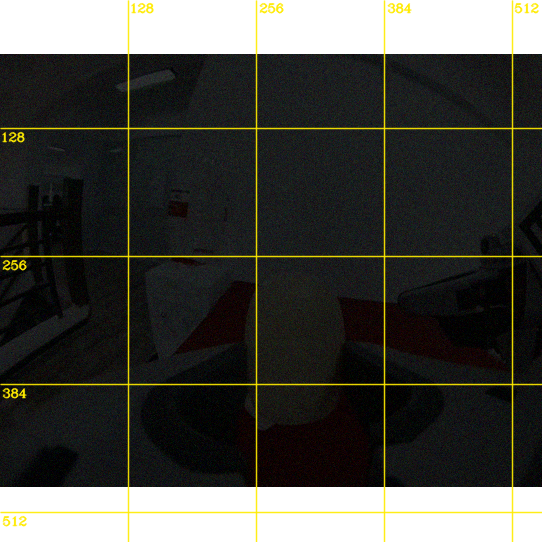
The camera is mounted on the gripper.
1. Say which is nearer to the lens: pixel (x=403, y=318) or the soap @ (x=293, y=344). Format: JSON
{"answer": "soap @ (x=293, y=344)"}
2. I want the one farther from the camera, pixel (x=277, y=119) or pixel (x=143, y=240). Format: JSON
{"answer": "pixel (x=143, y=240)"}
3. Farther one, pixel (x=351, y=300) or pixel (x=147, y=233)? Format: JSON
{"answer": "pixel (x=147, y=233)"}
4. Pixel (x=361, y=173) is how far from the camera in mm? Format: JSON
{"answer_mm": 713}
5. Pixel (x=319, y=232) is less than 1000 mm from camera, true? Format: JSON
{"answer": true}
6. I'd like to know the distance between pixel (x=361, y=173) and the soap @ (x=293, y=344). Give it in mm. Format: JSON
{"answer_mm": 906}
